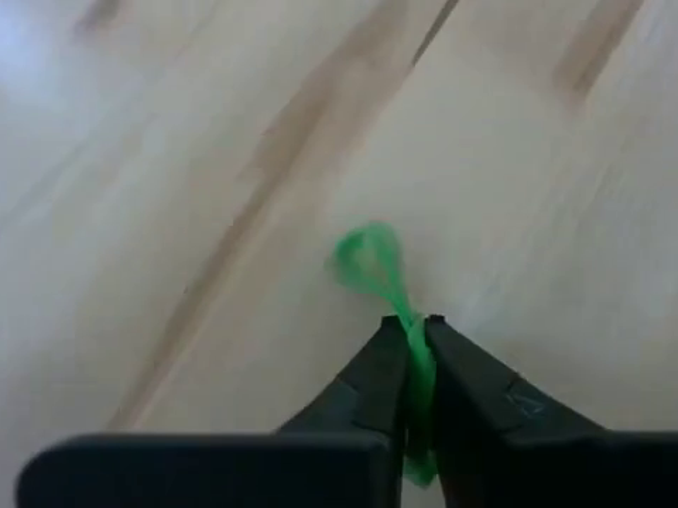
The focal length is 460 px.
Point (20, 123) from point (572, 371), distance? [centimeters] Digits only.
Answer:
15.9
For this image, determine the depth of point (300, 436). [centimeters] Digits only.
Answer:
3.6
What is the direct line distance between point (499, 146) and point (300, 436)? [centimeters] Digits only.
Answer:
10.3
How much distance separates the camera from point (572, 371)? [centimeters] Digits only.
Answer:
10.7
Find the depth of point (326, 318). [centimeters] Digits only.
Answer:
11.4
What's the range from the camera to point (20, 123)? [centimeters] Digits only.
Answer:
13.0
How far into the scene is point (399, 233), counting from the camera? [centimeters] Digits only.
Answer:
11.6
